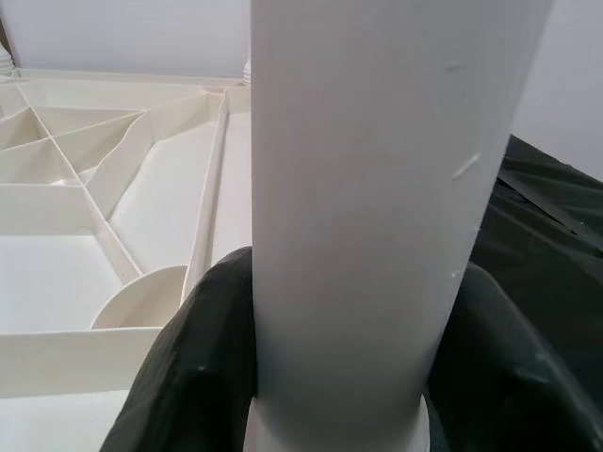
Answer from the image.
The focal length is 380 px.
Out of pixel x=112, y=171 and pixel x=354, y=311, which one is the farther away?
Answer:
Pixel x=112, y=171
Could you figure out which of pixel x=506, y=173 and pixel x=449, y=364 is farther away?
Answer:
Pixel x=506, y=173
What's the distance from my viewpoint to pixel x=382, y=387? In meters, please.
Answer:
Roughly 0.064 m
